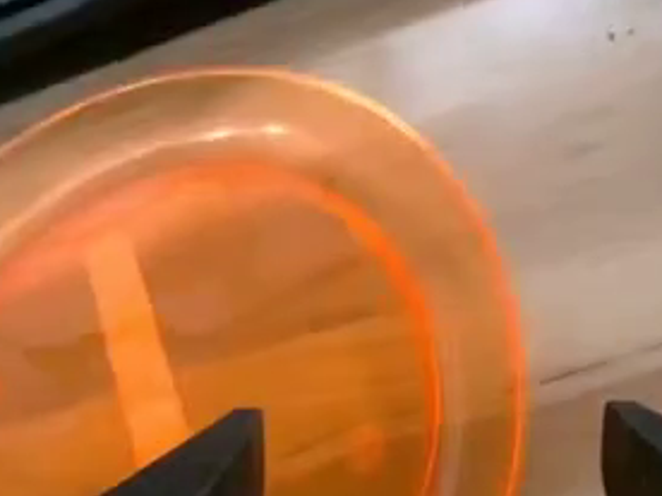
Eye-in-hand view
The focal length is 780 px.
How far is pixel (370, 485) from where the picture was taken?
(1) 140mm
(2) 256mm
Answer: 1
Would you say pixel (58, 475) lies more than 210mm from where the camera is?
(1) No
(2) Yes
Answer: 1
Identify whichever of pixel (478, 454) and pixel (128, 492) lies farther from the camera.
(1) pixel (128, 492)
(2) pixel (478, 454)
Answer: 2
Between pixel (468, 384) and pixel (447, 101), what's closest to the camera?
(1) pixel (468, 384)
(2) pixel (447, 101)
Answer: 1
